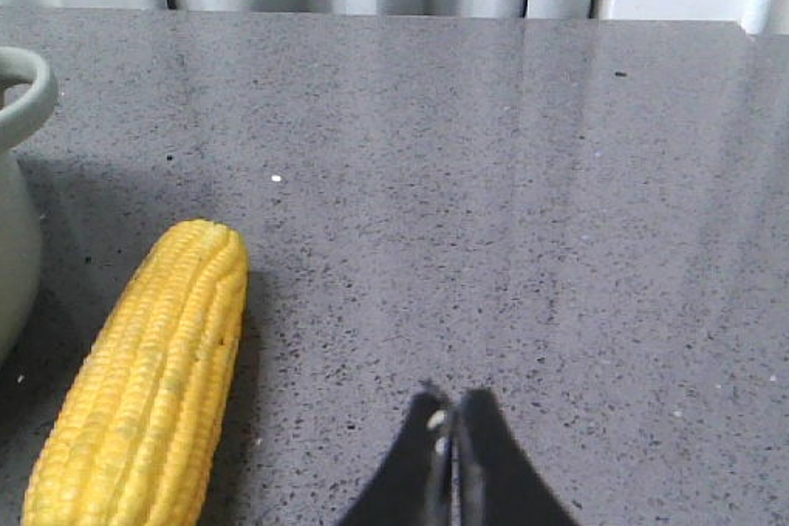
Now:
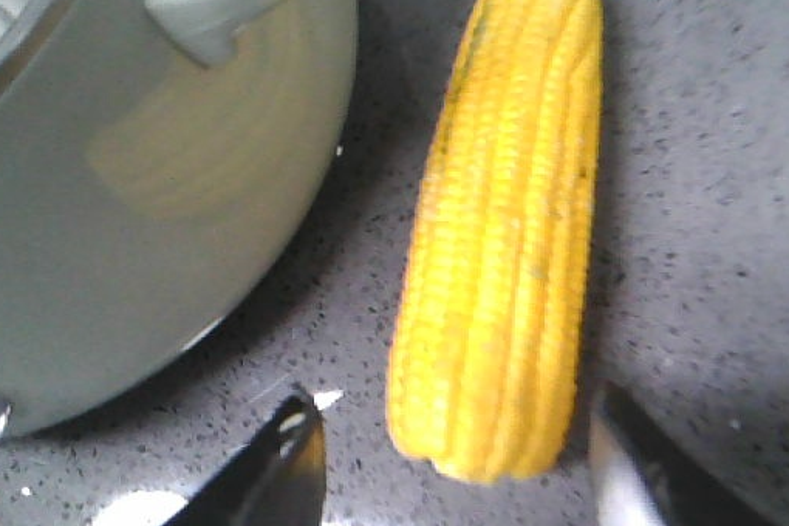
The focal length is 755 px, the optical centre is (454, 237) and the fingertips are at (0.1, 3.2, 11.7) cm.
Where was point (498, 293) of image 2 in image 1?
[137, 399]
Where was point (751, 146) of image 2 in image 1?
[358, 349]
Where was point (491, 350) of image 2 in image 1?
[124, 433]
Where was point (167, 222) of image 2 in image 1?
out of view
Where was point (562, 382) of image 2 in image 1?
[188, 476]
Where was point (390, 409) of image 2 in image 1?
[25, 507]
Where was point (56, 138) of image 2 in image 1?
out of view
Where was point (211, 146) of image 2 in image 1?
out of view
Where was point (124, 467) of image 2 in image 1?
out of view
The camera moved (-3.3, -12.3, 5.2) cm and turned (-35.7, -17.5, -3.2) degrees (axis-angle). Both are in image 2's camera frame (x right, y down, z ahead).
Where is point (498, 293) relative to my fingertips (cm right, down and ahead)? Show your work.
Same point in image 1: (137, 399)
Lens distortion: small
Corrected for the turn = (137, 399) rotated by (35.7, 17.5, 3.2) degrees = (384, -102)
Parallax in y = -102 - 293 = -395 px
Pixels from centre = -102 - 237 = -339 px
Depth = (focal length × move down - pixels from centre × move ahead) / parallax = (755 × (-12.3) - (-339) × 5.2) / (-395) = (-9286.5 - (-1762.8)) / (-395) = -7523.7 / (-395) = 19.0 cm
Right of the camera = (x - centre x) × depth / focal length = (498 - 454) × 19.0 / 755 = 1.1 cm
Down from the camera = (y - centre y) × depth / focal length = (293 - 237) × 19.0 / 755 = 1.4 cm
From the fingertips = (right, down, depth) - fingertips = (1.1, 1.4, 19.0) - (0.1, 3.2, 11.7) = (1.0, -1.8, 7.3) cm
Between the fingers? no
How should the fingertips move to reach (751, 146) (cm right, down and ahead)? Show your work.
Same point in image 1: (358, 349)
Lens distortion: small
Corrected for the turn = (358, 349) rotated by (35.7, 17.5, 3.2) degrees = (609, -157)
Parallax in y = -157 - 146 = -303 px
Pixels from centre = -157 - 237 = -394 px
Depth = (focal length × move down - pixels from centre × move ahead) / parallax = (755 × (-12.3) - (-394) × 5.2) / (-303) = (-9286.5 - (-2048.8)) / (-303) = -7237.7 / (-303) = 23.9 cm
Right of the camera = (x - centre x) × depth / focal length = (751 - 454) × 23.9 / 755 = 9.4 cm
Down from the camera = (y - centre y) × depth / focal length = (146 - 237) × 23.9 / 755 = -2.9 cm
From the fingertips = (right, down, depth) - fingertips = (9.4, -2.9, 23.9) - (0.1, 3.2, 11.7) = (9.3, -6.1, 12.2) cm
Between the fingers? no
